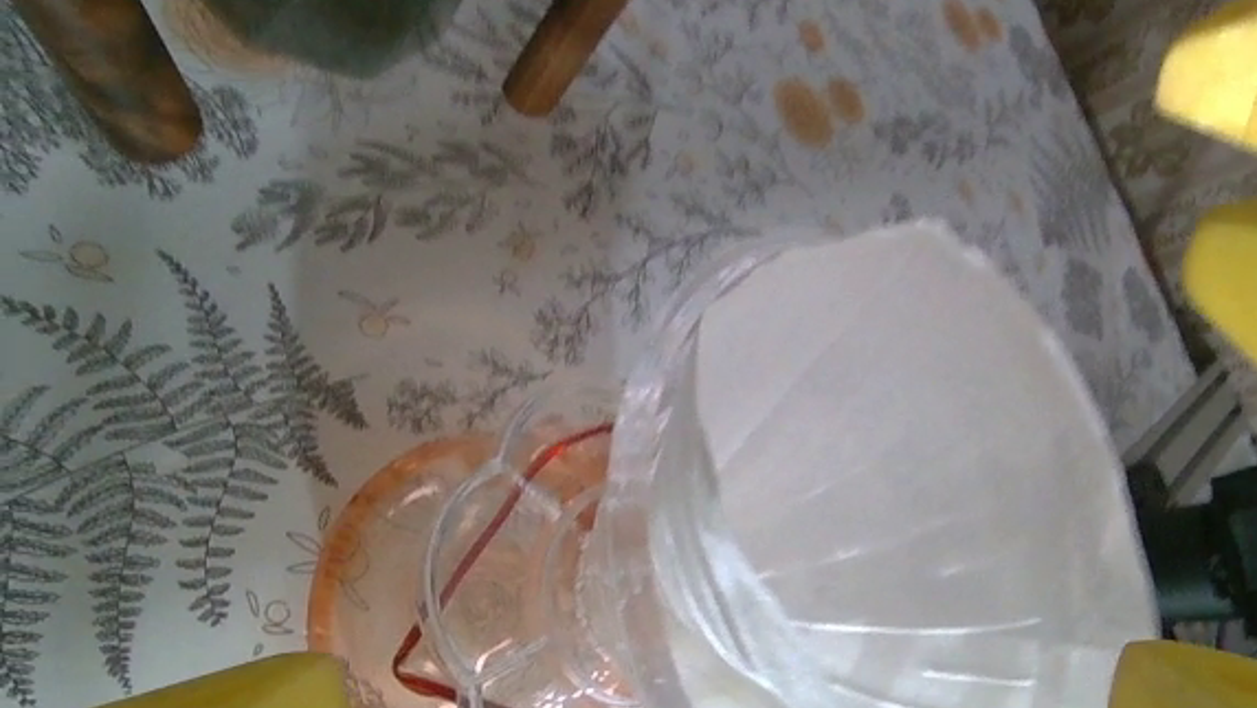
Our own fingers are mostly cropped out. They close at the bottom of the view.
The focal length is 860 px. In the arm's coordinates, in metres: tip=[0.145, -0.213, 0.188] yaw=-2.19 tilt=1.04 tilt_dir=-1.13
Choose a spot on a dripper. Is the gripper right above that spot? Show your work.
Dripper: at (660, 570)
Spot straight below the gripper: (631, 693)
Error right in the picture ≈ 0.000 m
Error up in the picture ≈ 0.014 m
Picture right, in the arm's axes = (cos(yaw), sin(yaw)) = (cos(-2.19), sin(-2.19)) = (-0.580, -0.814)
Picture up, in the arm's axes = (-sin(yaw), cos(yaw)) = (0.814, -0.580)
Move = error right × picture right + error up × picture up = 0.000 × (-0.580, -0.814) + 0.014 × (0.814, -0.580) = (0.011, -0.008) m
Goal = tip + move = (0.145, -0.213) + (0.011, -0.008) = (0.156, -0.221) m
Distance to move = √(0.011² + (-0.008)²) = 0.014 m
Lined up (within 0.02 m)? 0.014 < 0.02, so yes
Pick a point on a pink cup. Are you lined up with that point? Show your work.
Pink cup: at (374, 603)
Spot straight below the gripper: (631, 693)
Error right in the picture ≈ 0.017 m, ignoring height (the point only appears left of the landing spot because of the viewpoint)
Error up in the picture ≈ 0.030 m
Picture right, in the arm's axes = (cos(yaw), sin(yaw)) = (cos(-2.19), sin(-2.19)) = (-0.580, -0.814)
Picture up, in the arm's axes = (-sin(yaw), cos(yaw)) = (0.814, -0.580)
Move = error right × picture right + error up × picture up = 0.017 × (-0.580, -0.814) + 0.030 × (0.814, -0.580) = (0.015, -0.031) m
Goal = tip + move = (0.145, -0.213) + (0.015, -0.031) = (0.160, -0.244) m
Distance to move = √(0.015² + (-0.031)²) = 0.034 m
Lined up (within 0.02 m)? 0.034 ≥ 0.02, so no
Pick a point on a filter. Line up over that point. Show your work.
Filter: at (902, 482)
Spot straight below the gripper: (631, 693)
Error right in the picture ≈ 0.072 m
Error up in the picture ≈ 0.042 m
Picture right, in the arm's axes = (cos(yaw), sin(yaw)) = (cos(-2.19), sin(-2.19)) = (-0.580, -0.814)
Picture up, in the arm's axes = (-sin(yaw), cos(yaw)) = (0.814, -0.580)
Move = error right × picture right + error up × picture up = 0.072 × (-0.580, -0.814) + 0.042 × (0.814, -0.580) = (-0.008, -0.083) m
Goal = tip + move = (0.145, -0.213) + (-0.008, -0.083) = (0.137, -0.296) m
Distance to move = √((-0.008)² + (-0.083)²) = 0.083 m
Lined up before moving (within 0.02 m)? 0.083 ≥ 0.02, so no
